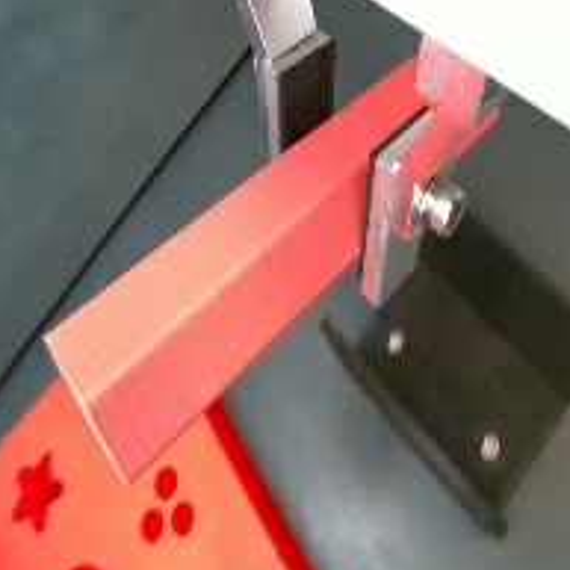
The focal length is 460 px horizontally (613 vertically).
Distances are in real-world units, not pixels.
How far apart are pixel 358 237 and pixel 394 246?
13 mm

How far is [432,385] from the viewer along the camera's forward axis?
0.29m

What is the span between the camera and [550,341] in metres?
0.26

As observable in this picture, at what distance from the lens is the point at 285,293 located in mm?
125

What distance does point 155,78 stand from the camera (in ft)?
1.28

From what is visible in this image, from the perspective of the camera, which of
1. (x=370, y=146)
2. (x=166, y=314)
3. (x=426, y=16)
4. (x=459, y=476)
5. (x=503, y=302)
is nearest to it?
(x=426, y=16)

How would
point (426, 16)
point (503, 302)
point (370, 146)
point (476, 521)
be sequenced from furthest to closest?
point (503, 302) > point (476, 521) > point (370, 146) > point (426, 16)

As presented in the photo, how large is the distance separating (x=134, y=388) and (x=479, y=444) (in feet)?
0.78

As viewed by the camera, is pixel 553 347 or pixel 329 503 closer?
pixel 553 347

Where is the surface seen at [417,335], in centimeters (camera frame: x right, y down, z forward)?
(8.8, 2.5, 30.2)

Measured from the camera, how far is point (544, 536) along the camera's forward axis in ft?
0.84

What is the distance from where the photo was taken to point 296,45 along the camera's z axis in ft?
0.46

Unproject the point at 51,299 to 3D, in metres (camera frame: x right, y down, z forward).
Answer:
(-0.195, 0.010, 0.396)

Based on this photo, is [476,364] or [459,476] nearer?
[459,476]

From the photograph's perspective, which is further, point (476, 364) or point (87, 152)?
point (87, 152)

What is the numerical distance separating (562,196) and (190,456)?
0.906ft

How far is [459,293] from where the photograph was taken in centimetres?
30.0

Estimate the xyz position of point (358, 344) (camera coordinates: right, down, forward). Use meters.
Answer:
(0.050, 0.030, 0.312)

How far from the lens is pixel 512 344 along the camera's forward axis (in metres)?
0.28

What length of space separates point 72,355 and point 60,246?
324 mm

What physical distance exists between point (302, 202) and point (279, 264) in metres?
0.01

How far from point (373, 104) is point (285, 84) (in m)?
0.03

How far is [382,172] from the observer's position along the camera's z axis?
11.8 cm
